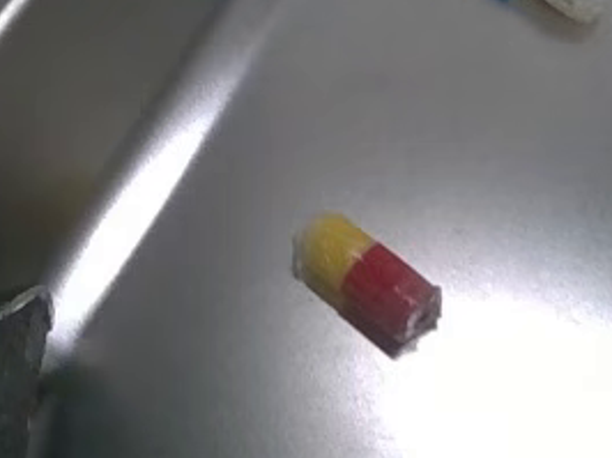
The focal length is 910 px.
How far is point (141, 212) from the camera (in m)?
0.116
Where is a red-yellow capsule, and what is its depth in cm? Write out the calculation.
Pixel: (341, 263)
Opposite edges: (301, 231), (428, 330)
Apparent span = sqrt((428 - 301)^2 + (330 - 231)^2) = 161 px
Actual span ≈ 1.9 cm
Distance from the camera = focal length * actual span / apparent span = 910 * 1.9 / 161 = 10.7 cm
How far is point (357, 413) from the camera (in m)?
0.102
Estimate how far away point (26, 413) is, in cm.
9.2
